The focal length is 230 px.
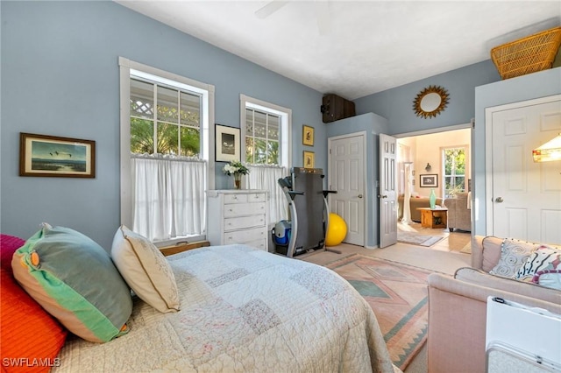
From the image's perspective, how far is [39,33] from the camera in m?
1.98

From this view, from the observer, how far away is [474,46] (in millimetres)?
3182

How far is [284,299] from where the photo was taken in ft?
3.21

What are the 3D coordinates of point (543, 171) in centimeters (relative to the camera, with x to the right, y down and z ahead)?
(303, -18, 269)

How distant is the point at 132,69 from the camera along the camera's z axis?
2467 millimetres

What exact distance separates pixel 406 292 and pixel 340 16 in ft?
9.96

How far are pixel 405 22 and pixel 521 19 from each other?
1319mm

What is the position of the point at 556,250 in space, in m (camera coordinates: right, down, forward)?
(1.47, 0.34, 1.24)

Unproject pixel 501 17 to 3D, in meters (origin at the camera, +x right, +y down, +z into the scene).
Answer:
(2.48, -1.90, 2.61)

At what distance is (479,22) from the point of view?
8.84ft

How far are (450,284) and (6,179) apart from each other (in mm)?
3128

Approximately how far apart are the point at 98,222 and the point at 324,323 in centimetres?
236

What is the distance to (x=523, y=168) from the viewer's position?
2795mm

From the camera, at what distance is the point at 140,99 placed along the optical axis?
263 centimetres

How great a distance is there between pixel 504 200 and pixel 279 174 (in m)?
3.06

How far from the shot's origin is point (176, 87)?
9.50 ft

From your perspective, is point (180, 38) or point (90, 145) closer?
point (90, 145)

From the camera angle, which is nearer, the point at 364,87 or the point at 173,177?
the point at 173,177

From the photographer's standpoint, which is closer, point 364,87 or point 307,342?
point 307,342

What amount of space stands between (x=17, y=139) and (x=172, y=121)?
1.32m

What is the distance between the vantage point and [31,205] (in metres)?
1.95

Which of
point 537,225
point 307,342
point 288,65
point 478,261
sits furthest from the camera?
point 288,65

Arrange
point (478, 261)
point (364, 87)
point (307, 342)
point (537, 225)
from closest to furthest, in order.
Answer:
point (307, 342)
point (478, 261)
point (537, 225)
point (364, 87)
